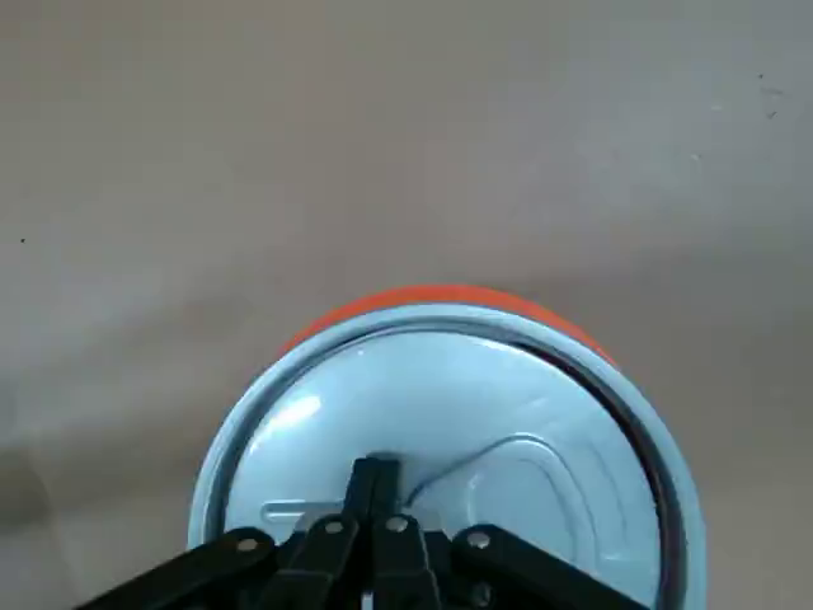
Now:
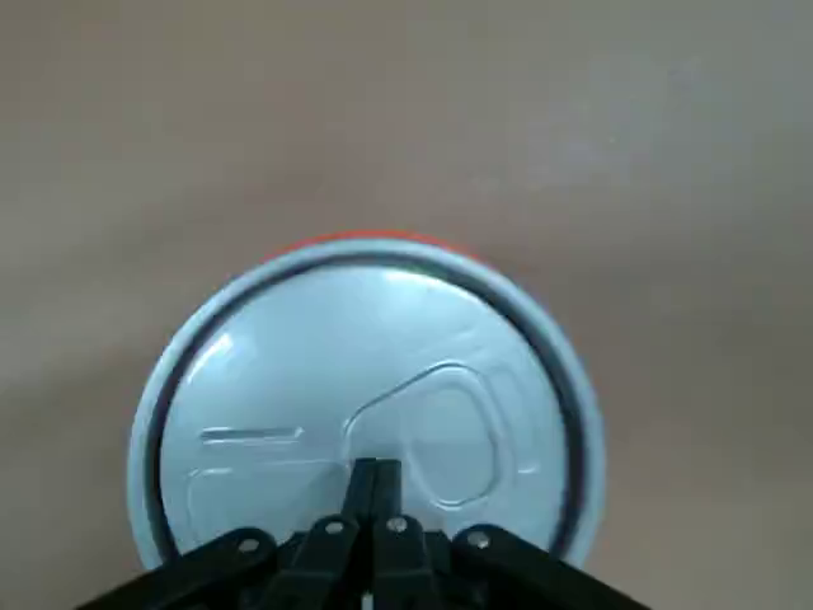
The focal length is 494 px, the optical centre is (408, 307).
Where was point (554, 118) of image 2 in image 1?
[627, 135]
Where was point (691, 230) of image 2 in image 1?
[794, 249]
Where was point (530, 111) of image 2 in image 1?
[600, 129]
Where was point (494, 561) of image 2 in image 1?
on the gripper
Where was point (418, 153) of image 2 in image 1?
[480, 181]
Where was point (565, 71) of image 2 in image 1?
[638, 84]
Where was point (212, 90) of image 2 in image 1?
[272, 132]
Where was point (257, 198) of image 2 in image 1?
[317, 237]
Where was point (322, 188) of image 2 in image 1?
[382, 223]
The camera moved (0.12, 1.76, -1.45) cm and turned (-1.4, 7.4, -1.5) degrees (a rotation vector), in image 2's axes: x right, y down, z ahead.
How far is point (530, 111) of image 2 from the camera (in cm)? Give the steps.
Same point in image 1: (600, 129)
Lens distortion: small
Without the rotation = (600, 129) rotated by (1.4, -7.4, 1.5) degrees = (536, 127)
Shift in y = 127 - 111 = 16 px
Pixels from centre = 127 - 307 = -180 px
Depth = (focal length * move down - pixels from centre * move ahead) / shift = (494 * 1.76 - (-180) * (-1.45)) / 16 = (869.44 - 261) / 16 = 608.44 / 16 = 38.0 cm
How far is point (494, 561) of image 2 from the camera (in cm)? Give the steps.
Same point in image 1: it moves with the camera, so can't triangulate
Depth by eye ~ 9.3 cm
